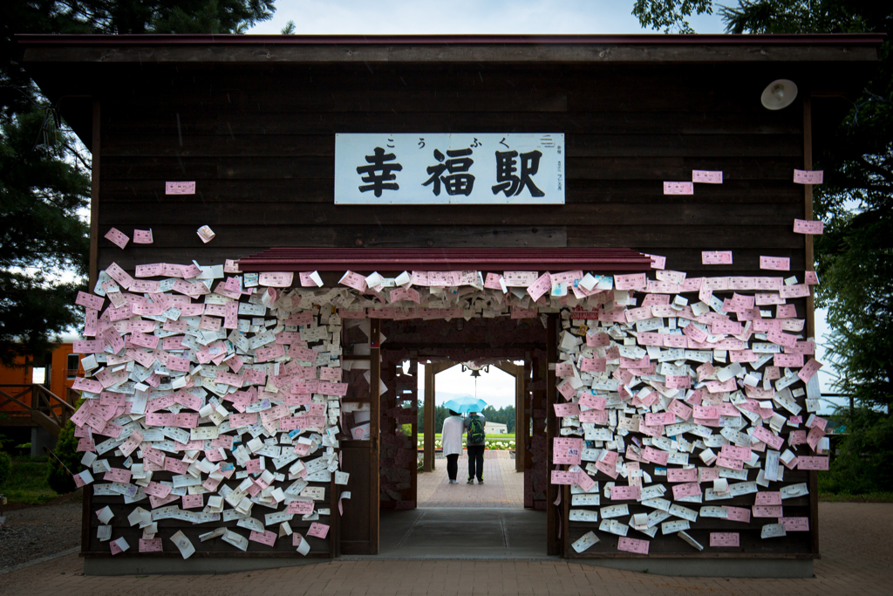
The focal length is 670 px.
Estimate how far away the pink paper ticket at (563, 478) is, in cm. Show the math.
Edges: (550, 476), (578, 478)
Real size ≈ 25.2 cm
Apparent size = sqrt((578 - 550)^2 + (478 - 476)^2) = 28 px
Distance from the camera = focal length * real size / apparent size = 670 * 25.2 / 28 = 603.0 cm
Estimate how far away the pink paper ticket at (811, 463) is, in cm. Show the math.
Edges: (797, 462), (829, 463)
Real size ≈ 27.7 cm
Apparent size = sqrt((829 - 797)^2 + (463 - 462)^2) = 32 px
Distance from the camera = focal length * real size / apparent size = 670 * 27.7 / 32 = 580.0 cm
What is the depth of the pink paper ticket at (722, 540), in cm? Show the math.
Edges: (709, 539), (739, 539)
Real size ≈ 26.2 cm
Apparent size = 739 - 709 = 30 px
Distance from the camera = focal length * real size / apparent size = 670 * 26.2 / 30 = 585.1 cm
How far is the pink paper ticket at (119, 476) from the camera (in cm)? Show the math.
Edges: (104, 473), (130, 477)
Real size ≈ 23.5 cm
Apparent size = sqrt((130 - 104)^2 + (477 - 473)^2) = 26 px
Distance from the camera = focal length * real size / apparent size = 670 * 23.5 / 26 = 605.6 cm
